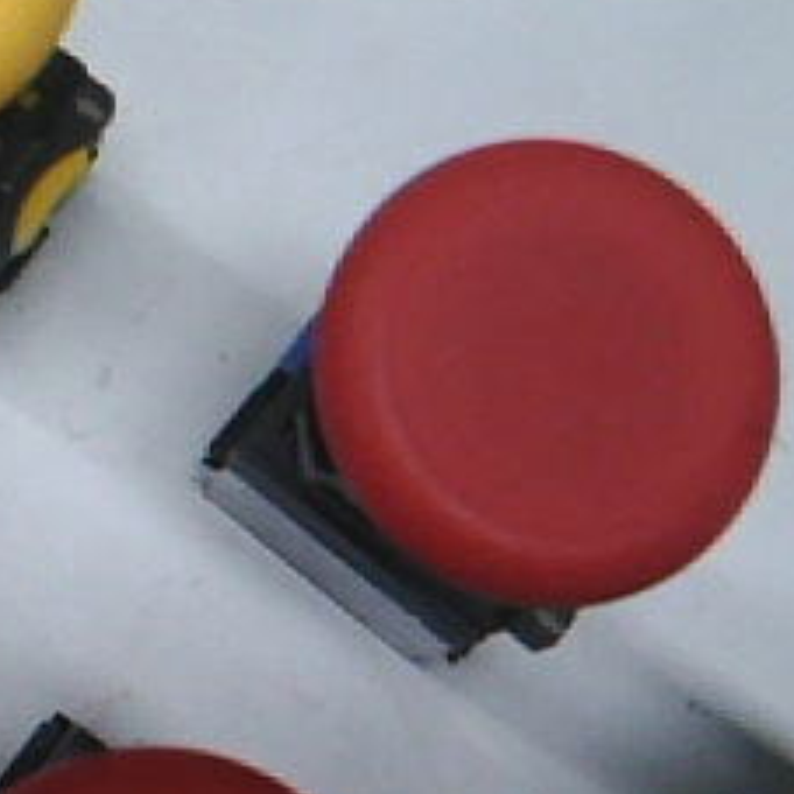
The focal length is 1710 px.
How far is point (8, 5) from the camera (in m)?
0.135
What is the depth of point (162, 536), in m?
0.204
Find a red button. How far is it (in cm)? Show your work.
Pixel: (543, 348)
Endpoints: (341, 270), (754, 477)
Apparent span = sqrt((754 - 341)^2 + (477 - 270)^2) = 462 px
Actual span ≈ 3.7 cm
Depth = focal length * actual span / apparent span = 1710 * 3.7 / 462 = 13.7 cm
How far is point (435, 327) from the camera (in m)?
0.136
